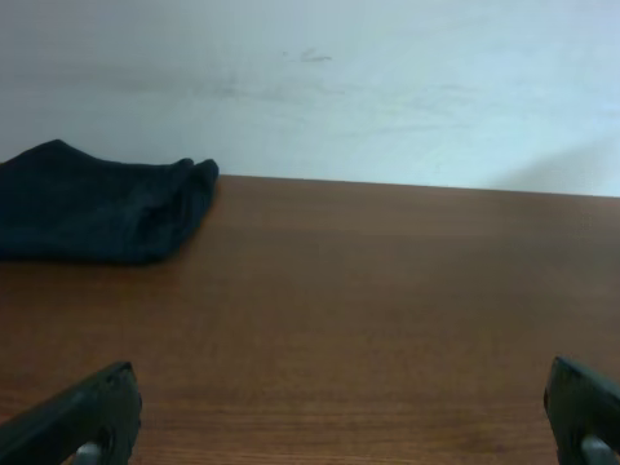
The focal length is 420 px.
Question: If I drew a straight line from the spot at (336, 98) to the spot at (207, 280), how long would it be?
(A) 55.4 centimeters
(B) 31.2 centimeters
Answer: B

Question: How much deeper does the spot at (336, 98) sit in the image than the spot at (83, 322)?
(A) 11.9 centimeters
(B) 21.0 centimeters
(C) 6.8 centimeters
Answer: B

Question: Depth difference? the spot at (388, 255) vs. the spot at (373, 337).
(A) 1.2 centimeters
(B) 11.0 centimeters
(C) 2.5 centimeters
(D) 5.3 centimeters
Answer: B

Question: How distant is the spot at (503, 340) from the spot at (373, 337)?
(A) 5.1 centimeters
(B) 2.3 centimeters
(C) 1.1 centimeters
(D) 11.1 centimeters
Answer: D

